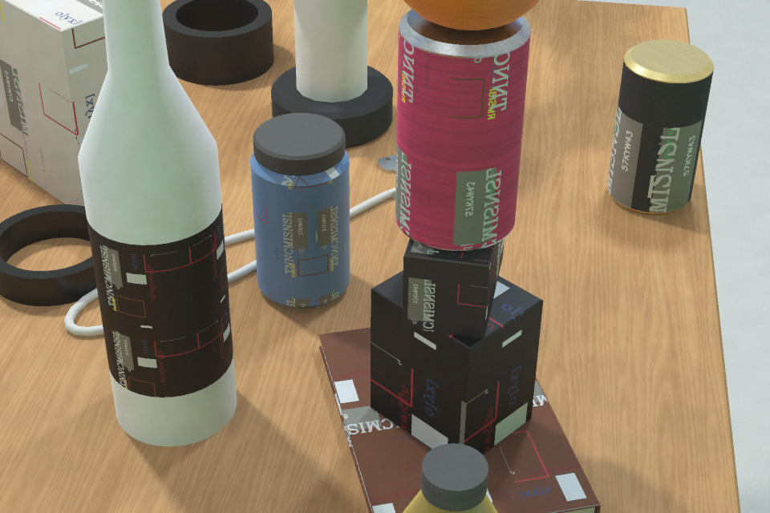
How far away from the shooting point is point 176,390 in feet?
2.479

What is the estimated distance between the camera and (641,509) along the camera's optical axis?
74.2 centimetres

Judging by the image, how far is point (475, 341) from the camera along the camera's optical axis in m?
0.701

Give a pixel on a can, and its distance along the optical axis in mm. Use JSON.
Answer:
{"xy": [659, 126], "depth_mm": 946}

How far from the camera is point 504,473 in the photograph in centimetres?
74.9

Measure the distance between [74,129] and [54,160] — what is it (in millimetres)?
56

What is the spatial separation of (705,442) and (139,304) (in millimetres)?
354

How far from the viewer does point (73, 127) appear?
36.82 inches

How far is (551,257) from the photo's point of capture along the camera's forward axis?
948 mm

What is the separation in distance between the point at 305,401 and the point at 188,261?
151 millimetres

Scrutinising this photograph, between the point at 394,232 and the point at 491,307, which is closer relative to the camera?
the point at 491,307

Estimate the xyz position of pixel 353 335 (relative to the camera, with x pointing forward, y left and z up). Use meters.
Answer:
(0.853, 0.021, -0.053)

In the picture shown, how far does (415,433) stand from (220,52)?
0.502 m

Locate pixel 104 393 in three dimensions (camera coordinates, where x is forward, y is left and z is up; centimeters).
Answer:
(82.0, 18.0, -8.8)

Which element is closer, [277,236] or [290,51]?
[277,236]

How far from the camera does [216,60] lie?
114.9cm

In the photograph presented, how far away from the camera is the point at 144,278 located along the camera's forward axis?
0.707 metres

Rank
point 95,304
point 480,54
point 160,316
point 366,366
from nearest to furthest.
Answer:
point 480,54, point 160,316, point 366,366, point 95,304
